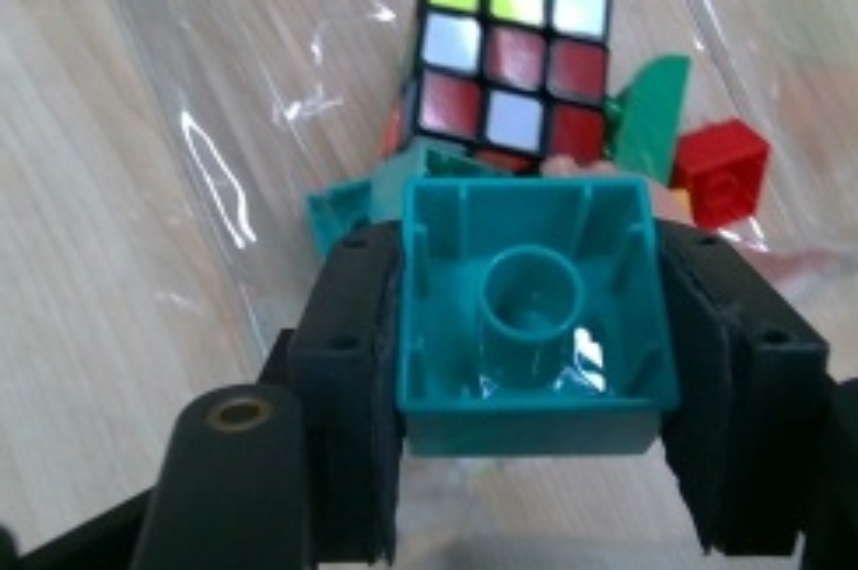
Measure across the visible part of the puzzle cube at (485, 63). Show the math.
Actual span ~ 5.4 cm
Opposite edges: (413, 51), (603, 83)
Apparent span = sqrt((603 - 413)**2 + (83 - 51)**2) = 193 px
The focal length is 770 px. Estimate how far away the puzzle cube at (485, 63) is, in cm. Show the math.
Depth = focal length * actual span / apparent span = 770 * 5.4 / 193 = 21.5 cm
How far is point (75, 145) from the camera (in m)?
0.240
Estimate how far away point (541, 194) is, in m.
0.090
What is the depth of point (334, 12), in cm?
26.3
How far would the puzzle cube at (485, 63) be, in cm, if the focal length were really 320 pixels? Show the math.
Depth = focal length * actual span / apparent span = 320 * 5.4 / 193 = 9.0 cm
